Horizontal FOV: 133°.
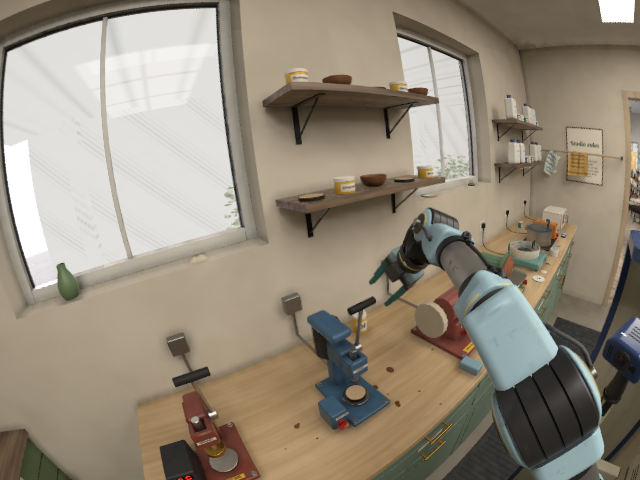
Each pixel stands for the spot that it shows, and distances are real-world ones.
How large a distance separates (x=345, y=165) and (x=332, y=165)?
0.208ft

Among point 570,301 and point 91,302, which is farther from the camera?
point 570,301

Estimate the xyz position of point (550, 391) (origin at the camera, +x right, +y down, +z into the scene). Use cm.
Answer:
(18.8, 12.4, 14.4)

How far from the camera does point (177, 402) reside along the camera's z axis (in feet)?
2.64

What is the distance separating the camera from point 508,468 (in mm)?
909

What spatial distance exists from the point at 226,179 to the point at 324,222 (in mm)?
5743

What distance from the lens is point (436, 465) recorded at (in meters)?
0.96

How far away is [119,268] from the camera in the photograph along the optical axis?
2.600ft

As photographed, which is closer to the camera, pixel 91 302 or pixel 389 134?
pixel 91 302

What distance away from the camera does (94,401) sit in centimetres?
67.2

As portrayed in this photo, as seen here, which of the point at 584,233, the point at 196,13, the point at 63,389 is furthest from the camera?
the point at 584,233

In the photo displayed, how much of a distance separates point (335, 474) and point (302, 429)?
19.1 cm

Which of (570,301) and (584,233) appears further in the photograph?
(570,301)

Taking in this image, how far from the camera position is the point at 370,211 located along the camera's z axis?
119.1 cm

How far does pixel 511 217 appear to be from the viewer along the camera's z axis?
2.22 metres

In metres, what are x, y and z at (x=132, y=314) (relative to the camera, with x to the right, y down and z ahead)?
(-0.619, 0.246, 0.740)

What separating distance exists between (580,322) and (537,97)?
7.940 ft

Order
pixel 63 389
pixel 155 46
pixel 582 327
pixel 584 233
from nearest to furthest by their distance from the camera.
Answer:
pixel 63 389 → pixel 155 46 → pixel 582 327 → pixel 584 233

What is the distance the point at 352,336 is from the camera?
1135mm

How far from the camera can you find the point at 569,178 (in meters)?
2.03

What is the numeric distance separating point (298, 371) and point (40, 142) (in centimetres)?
706.8

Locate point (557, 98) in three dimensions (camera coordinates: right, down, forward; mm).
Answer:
(2515, -1499, 1863)

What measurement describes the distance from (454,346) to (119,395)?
1.31 m
